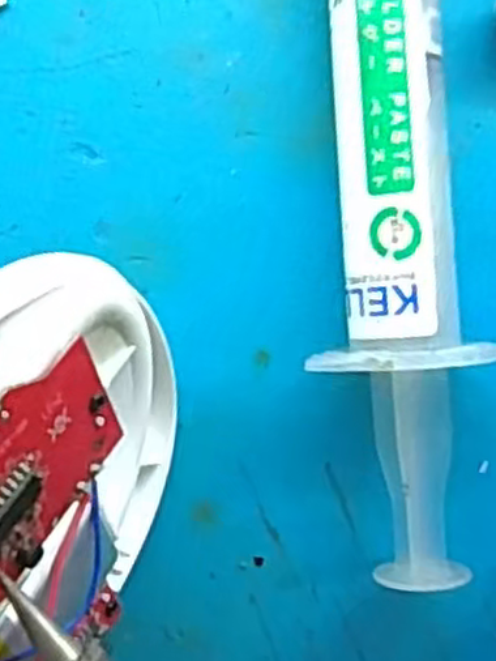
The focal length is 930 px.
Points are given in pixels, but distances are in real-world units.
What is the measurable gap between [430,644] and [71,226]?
3.90 inches

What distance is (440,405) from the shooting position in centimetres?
15.6

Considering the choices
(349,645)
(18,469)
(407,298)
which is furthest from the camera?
(349,645)

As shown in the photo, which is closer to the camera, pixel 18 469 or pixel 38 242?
pixel 18 469

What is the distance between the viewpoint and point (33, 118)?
156mm

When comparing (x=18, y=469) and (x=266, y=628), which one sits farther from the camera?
(x=266, y=628)

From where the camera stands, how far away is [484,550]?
174mm

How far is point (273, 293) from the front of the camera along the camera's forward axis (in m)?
0.165

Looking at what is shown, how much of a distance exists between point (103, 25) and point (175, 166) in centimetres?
2.7

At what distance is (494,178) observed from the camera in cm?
17.3

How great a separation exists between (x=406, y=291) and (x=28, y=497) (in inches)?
2.71

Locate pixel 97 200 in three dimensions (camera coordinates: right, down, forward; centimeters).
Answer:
(-2.6, -2.2, 15.8)

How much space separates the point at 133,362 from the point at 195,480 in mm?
32

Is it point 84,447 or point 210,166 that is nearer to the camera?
point 84,447

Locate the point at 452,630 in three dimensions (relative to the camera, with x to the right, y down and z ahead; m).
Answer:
(0.037, 0.055, 0.174)

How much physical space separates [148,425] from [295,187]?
1.92 inches

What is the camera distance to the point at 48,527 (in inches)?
4.72

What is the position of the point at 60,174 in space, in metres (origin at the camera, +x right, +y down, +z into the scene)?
(-0.032, -0.027, 0.157)

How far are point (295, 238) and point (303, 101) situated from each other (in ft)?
0.079

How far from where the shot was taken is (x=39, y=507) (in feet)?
0.384

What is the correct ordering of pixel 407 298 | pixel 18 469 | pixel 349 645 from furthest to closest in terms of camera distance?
pixel 349 645
pixel 407 298
pixel 18 469

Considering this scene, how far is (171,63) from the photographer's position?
161 mm

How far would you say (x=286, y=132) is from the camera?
16.4 cm
